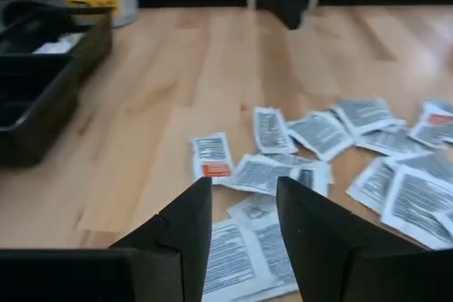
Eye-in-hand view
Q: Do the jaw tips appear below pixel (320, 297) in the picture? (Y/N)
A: N
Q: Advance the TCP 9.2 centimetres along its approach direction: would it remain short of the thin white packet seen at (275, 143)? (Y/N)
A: Y
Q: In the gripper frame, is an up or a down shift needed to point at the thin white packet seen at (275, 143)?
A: down
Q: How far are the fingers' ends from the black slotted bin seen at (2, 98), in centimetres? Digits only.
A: 32.5
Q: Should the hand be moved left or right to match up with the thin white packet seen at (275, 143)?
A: right
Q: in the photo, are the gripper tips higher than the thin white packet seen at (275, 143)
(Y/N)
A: N
